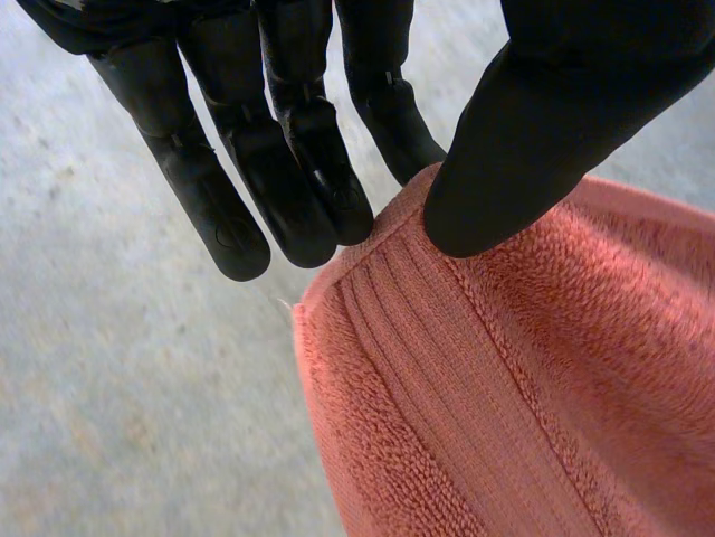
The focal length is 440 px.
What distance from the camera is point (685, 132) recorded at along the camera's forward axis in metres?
0.954

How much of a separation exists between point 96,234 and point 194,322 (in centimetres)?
19.8

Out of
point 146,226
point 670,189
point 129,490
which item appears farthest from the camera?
point 670,189

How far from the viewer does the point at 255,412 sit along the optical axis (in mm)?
605

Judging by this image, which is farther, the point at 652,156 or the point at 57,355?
the point at 652,156

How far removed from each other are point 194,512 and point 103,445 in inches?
5.72

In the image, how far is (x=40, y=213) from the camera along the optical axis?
63.4 centimetres

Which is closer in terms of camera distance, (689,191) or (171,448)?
(171,448)

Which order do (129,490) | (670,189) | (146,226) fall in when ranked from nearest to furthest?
(129,490) < (146,226) < (670,189)

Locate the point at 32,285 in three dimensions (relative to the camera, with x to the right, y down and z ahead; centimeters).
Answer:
(-45.0, 1.9, 60.0)

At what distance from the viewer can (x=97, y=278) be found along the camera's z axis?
0.620m

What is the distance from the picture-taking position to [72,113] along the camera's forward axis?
69.5 cm

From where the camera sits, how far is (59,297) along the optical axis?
1.975ft

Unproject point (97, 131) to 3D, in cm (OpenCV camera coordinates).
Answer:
(-41.6, -22.5, 69.4)

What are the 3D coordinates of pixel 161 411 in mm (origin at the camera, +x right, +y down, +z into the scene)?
(-263, 185, 582)

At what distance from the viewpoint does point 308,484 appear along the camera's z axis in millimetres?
588

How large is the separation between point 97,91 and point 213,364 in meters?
0.495

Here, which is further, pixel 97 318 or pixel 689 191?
pixel 689 191

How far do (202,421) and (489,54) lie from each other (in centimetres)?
88.3

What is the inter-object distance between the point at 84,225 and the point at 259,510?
47.4 centimetres

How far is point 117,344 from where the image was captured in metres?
0.598

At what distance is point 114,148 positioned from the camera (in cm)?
68.9

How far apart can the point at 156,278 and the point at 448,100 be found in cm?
62.1
